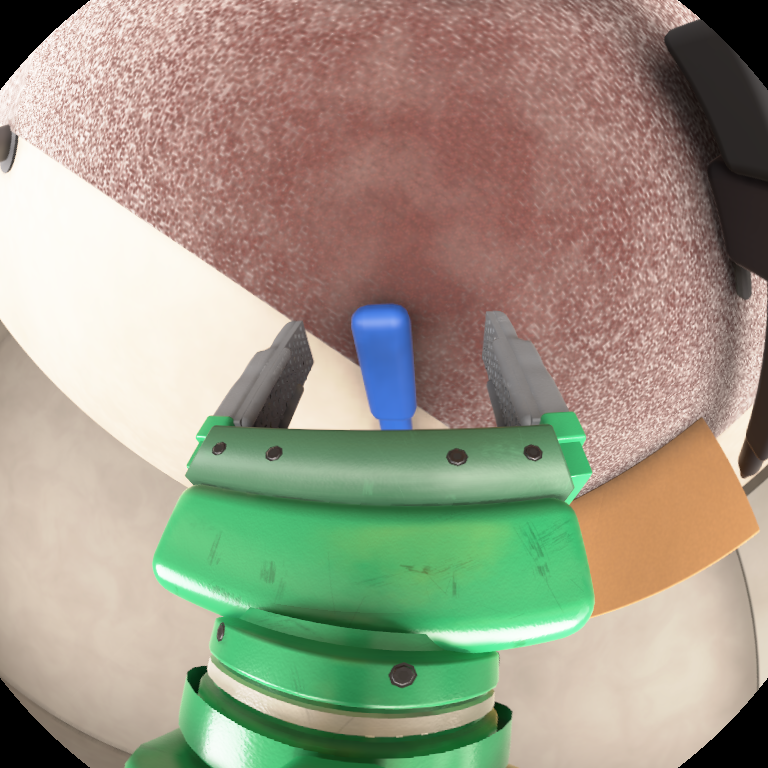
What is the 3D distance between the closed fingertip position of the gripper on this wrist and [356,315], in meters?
0.036

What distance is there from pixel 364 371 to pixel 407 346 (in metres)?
0.036

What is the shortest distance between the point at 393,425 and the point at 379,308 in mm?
102

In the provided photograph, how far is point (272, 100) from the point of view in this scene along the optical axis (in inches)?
4.08

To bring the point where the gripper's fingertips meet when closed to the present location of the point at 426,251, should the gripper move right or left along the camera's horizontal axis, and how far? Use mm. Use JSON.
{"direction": "right", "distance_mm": 21}

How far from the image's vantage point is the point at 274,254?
172 millimetres

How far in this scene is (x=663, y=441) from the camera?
0.830 feet

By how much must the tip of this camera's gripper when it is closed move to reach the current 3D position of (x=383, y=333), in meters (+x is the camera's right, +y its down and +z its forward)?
(-0.005, -0.006, 0.022)

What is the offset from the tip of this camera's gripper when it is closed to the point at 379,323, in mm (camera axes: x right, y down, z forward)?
(-8, -11, 19)

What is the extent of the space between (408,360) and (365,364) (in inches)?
1.13

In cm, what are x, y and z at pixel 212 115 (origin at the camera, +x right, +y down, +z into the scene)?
(-10.9, -17.1, 10.5)

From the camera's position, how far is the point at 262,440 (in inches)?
2.76

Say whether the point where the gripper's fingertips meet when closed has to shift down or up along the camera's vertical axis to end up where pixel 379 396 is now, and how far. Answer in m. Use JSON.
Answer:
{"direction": "down", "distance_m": 0.034}

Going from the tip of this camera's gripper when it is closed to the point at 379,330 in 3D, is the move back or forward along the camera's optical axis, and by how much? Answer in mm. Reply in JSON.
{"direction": "forward", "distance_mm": 21}

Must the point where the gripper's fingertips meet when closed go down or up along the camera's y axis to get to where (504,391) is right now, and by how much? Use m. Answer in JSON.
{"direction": "down", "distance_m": 0.028}

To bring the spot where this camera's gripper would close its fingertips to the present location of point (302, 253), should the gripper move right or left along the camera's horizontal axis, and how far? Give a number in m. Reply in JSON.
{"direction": "left", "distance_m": 0.058}

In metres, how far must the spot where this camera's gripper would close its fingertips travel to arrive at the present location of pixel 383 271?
0.053

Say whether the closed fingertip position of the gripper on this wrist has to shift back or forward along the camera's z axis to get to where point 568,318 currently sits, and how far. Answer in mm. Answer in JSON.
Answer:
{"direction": "forward", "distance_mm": 27}

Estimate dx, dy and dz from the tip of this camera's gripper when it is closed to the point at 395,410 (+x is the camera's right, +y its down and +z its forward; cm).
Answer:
(0.3, 4.5, 6.7)

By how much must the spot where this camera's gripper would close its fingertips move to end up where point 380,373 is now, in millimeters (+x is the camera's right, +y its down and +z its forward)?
(-8, 18, 44)
